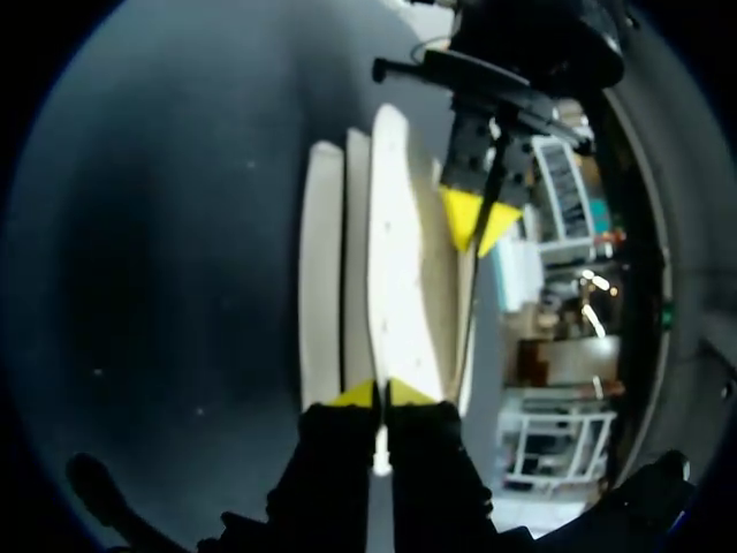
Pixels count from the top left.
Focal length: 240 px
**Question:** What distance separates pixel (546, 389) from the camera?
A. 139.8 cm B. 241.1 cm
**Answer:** B

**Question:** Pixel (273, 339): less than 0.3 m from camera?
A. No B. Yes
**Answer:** B

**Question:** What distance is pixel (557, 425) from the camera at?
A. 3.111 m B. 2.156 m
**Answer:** B

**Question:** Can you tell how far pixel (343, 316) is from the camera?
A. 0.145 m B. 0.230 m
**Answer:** A

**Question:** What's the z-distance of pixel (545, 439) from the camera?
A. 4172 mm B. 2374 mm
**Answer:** B

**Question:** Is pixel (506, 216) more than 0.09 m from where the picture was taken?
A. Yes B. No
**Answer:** A

